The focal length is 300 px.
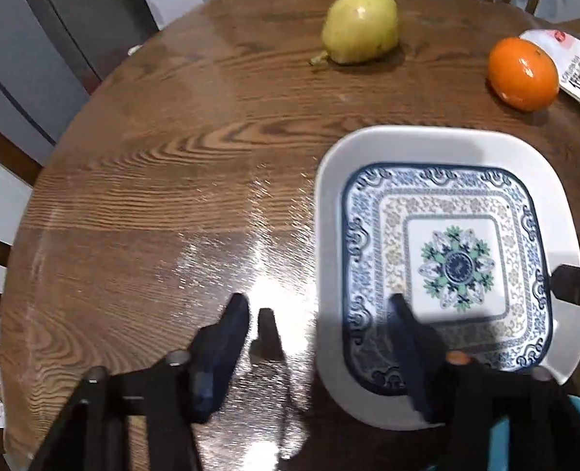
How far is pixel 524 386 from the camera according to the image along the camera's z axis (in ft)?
0.18

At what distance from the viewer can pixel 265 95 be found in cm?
19.7

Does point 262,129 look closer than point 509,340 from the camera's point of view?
No

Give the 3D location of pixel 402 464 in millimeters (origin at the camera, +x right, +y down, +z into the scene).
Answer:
(50, 113, 105)

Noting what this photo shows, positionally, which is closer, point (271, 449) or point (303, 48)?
point (271, 449)

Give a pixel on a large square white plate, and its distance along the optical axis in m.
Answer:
[443,141], 0.146 m

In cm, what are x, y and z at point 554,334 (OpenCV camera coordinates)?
(14.2, 5.7, 10.7)

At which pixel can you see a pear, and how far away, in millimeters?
[360,32], 161 millimeters

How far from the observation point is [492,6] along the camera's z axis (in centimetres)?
22.6

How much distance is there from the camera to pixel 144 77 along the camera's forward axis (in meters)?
0.24

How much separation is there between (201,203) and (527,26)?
0.42 metres

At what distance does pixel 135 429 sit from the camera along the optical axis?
0.422 feet

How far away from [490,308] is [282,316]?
106mm

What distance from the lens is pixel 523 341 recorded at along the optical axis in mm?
112

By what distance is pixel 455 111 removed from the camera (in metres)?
0.17

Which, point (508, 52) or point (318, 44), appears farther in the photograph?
point (318, 44)

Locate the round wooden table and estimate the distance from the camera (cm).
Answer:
(176,175), 18.3 cm

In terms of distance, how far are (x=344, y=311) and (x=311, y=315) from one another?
1.7 centimetres

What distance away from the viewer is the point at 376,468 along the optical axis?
0.350 feet

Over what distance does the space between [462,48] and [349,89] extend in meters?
0.13
